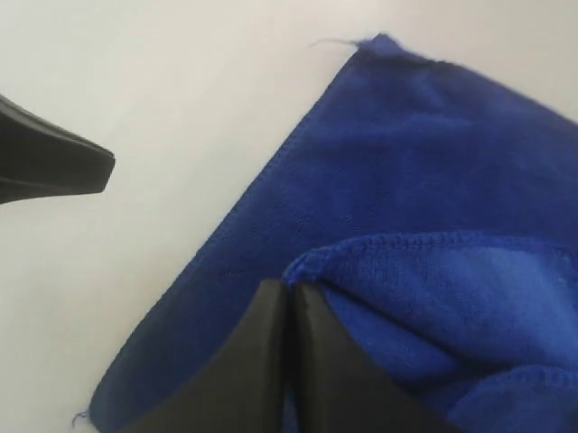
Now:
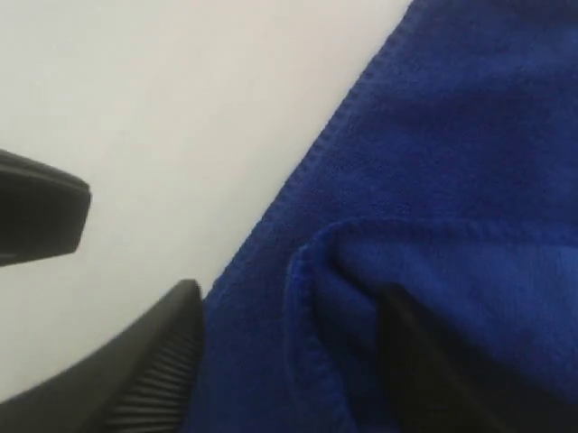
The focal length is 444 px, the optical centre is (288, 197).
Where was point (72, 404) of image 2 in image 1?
on the gripper
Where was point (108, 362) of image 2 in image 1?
on the gripper
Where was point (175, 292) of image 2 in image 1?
on the gripper
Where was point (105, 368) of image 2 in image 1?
on the gripper
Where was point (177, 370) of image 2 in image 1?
on the gripper
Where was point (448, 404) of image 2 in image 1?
on the gripper
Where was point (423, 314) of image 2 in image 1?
on the gripper
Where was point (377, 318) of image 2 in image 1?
on the gripper
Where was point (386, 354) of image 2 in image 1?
on the gripper
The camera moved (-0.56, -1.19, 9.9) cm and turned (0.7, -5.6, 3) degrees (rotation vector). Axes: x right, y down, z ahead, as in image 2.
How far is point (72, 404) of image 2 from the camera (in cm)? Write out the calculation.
In image 1: it moves with the camera, so can't triangulate
Estimated depth: about 6.4 cm
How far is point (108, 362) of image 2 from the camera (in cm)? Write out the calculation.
In image 1: it moves with the camera, so can't triangulate
Estimated depth: about 7.7 cm
